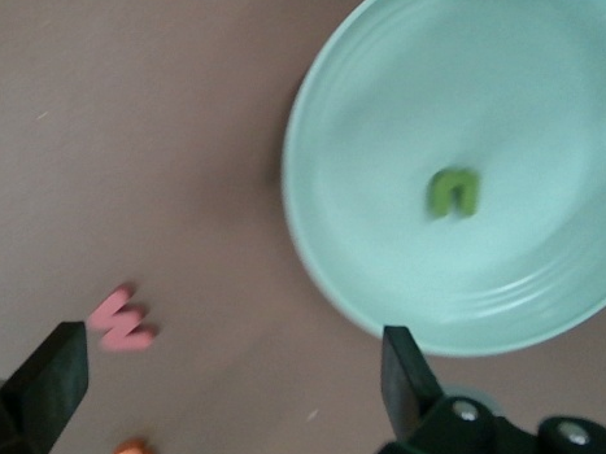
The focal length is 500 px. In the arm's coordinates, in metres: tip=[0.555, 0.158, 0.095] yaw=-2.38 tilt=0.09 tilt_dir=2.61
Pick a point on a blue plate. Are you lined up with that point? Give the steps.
Blue plate: pixel (515, 64)
Where the gripper would land: (244, 230)
Error right in the image ≈ 0.135 m
Error up in the image ≈ 0.083 m
Image right, in the arm's axes = (cos(yaw), sin(yaw)) = (cos(-2.38), sin(-2.38)) = (-0.724, -0.690)
Image up, in the arm's axes = (-sin(yaw), cos(yaw)) = (0.690, -0.724)
Move = error right × image right + error up × image up = 0.135 × (-0.724, -0.690) + 0.083 × (0.690, -0.724) = (-0.040, -0.153) m
Target = tip + move = (0.555, 0.158) + (-0.040, -0.153) = (0.515, 0.005) m
Distance to move = √((-0.040)² + (-0.153)²) = 0.158 m
Lined up (within 0.02 m)? 0.158 ≥ 0.02, so no
